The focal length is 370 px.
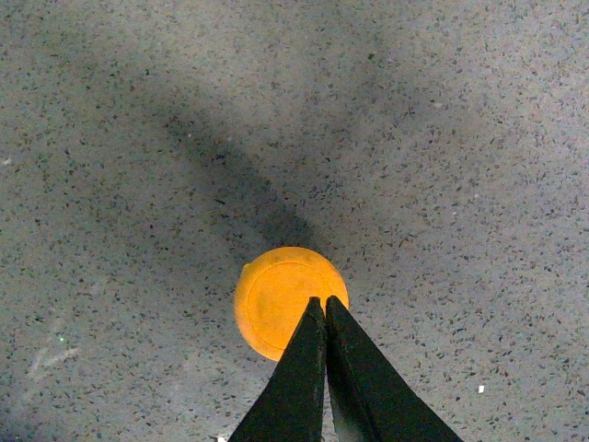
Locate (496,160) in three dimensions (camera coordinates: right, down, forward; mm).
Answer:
(110, -35, 198)

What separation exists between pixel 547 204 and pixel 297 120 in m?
0.143

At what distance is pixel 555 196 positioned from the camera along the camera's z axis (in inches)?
7.76

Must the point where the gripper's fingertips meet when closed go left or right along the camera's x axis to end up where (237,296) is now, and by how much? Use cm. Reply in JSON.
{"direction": "left", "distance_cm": 2.7}

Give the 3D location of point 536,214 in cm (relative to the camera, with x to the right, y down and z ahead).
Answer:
(13.0, -0.6, 19.6)

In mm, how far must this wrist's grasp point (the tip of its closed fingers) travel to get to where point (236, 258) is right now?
101

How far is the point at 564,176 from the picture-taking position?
0.198 m

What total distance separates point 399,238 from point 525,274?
70 mm

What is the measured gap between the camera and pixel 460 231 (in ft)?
0.640

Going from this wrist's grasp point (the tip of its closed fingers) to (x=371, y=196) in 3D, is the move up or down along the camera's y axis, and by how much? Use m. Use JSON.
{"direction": "up", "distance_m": 0.038}

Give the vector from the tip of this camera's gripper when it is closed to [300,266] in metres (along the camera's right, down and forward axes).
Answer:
(-0.006, -0.009, 0.021)

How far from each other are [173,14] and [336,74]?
9.8 centimetres

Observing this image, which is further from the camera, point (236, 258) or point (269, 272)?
point (236, 258)

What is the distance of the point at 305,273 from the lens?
0.397ft

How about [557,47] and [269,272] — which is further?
[557,47]

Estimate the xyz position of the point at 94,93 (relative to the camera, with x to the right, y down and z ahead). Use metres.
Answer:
(-0.110, -0.073, 0.200)

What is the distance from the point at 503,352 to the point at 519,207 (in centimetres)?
7.7

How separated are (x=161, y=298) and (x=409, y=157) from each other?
5.98 inches

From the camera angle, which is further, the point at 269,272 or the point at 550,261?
the point at 550,261

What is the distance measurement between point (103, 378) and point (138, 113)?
14.2cm

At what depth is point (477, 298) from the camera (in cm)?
19.3

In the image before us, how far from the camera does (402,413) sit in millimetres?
61

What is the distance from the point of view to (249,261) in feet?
0.635

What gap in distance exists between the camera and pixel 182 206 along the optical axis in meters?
0.195

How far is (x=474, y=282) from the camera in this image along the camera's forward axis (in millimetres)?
193
